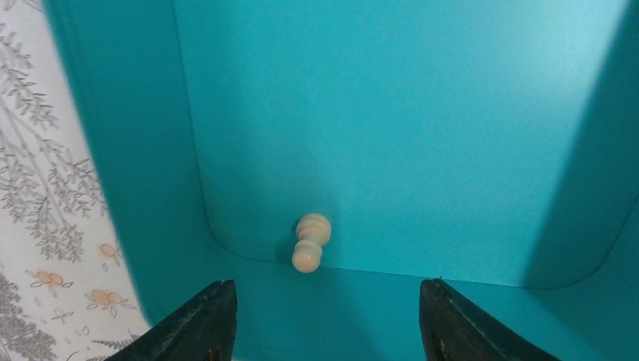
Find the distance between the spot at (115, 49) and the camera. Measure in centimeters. approximately 9.0 cm
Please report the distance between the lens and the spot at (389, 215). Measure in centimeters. approximately 14.8 cm
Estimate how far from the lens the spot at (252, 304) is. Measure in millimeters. approximately 144 mm
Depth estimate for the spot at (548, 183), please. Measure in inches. approximately 5.2 in
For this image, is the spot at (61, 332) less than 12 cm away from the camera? no
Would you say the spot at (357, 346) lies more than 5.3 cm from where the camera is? yes
